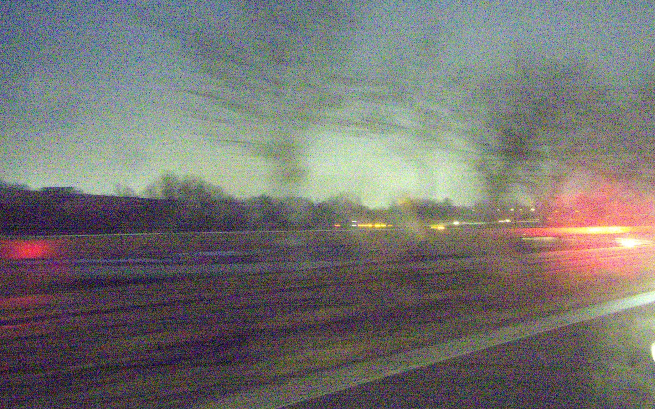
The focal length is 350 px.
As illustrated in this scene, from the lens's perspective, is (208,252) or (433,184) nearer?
(208,252)

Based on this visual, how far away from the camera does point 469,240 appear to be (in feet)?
18.0

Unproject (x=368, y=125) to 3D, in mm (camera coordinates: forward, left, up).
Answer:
(8240, -952, 1784)

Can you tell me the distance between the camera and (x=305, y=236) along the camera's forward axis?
4.07 meters

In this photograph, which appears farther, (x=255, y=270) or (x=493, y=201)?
(x=255, y=270)

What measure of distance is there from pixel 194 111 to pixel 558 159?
17.0m

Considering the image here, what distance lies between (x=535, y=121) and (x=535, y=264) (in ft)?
23.9

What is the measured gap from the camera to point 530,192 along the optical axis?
714 inches

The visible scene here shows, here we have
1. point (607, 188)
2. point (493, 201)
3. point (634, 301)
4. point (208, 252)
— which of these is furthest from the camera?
point (607, 188)

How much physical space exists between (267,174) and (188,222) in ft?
167

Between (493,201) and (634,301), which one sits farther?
(493,201)

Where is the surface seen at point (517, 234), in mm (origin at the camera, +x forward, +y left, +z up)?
(6110, -3312, -506)

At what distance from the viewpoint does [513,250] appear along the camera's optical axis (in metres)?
5.90

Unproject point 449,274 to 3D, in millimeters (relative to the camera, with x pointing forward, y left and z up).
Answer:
(5011, -1741, -958)

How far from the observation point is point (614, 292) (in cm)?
615

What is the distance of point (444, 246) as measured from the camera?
545 cm

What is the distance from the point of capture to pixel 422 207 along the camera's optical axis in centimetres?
1137

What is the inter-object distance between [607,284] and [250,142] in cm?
821

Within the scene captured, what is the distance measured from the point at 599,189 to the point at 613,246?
2424 centimetres

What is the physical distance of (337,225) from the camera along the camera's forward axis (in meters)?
4.30

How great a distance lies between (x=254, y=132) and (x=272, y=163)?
1.35 m

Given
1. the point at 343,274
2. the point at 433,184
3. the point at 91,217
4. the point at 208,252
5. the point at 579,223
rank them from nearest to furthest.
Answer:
the point at 208,252 → the point at 579,223 → the point at 433,184 → the point at 343,274 → the point at 91,217

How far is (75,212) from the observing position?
5496 cm
